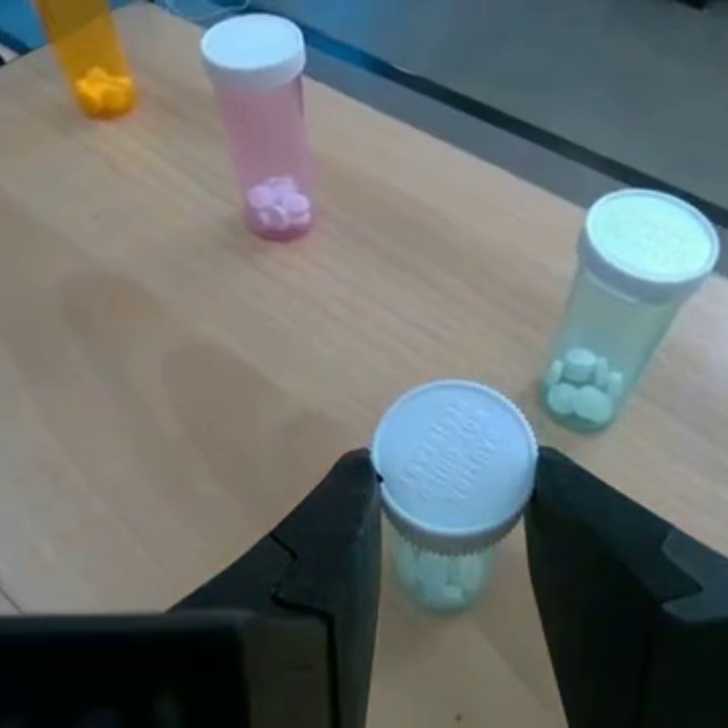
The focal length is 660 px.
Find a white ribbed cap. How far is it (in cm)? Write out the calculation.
Location: (648, 241)
Edges: (584, 220), (710, 270)
Apparent size = √((710 - 584)² + (270 - 220)²) = 136 px
Physical size ≈ 2.6 cm
Distance = focal length · physical size / apparent size = 660 · 2.6 / 136 = 12.6 cm
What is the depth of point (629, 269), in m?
0.126
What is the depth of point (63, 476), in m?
0.166
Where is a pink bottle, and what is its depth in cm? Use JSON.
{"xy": [251, 47], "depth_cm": 16.7}
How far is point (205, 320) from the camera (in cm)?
19.5
